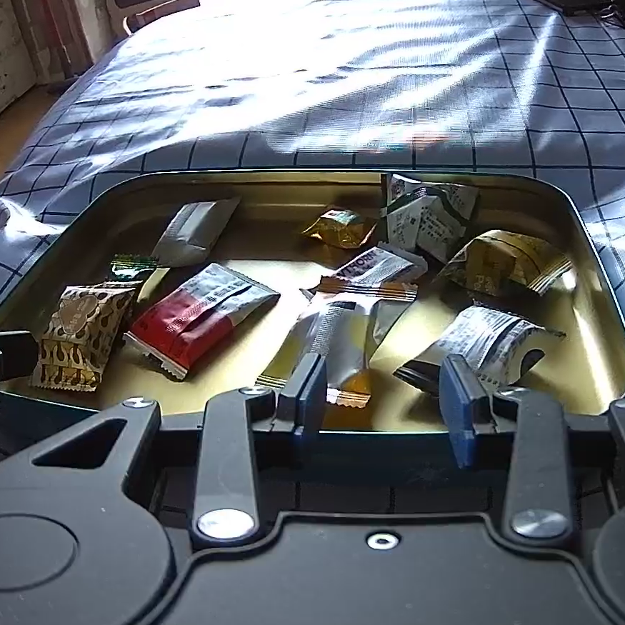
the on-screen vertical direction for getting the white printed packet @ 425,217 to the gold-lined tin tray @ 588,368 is down
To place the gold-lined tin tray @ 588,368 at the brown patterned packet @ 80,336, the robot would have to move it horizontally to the left in the image.
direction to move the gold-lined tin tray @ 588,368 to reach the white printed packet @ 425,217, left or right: left
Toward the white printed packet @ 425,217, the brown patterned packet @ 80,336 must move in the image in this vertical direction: up.
